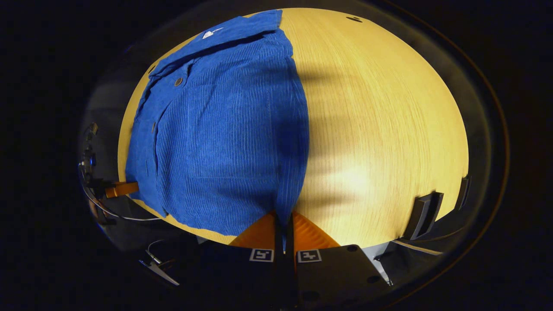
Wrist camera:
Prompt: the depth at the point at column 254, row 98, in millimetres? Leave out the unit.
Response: 143

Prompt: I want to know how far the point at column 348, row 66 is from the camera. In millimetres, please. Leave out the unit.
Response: 128

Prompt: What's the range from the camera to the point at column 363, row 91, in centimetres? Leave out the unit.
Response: 12.4

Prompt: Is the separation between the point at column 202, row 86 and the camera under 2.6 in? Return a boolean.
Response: false

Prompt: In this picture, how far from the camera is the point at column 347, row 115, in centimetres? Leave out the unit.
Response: 12.9

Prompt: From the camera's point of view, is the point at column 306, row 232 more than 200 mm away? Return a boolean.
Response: false

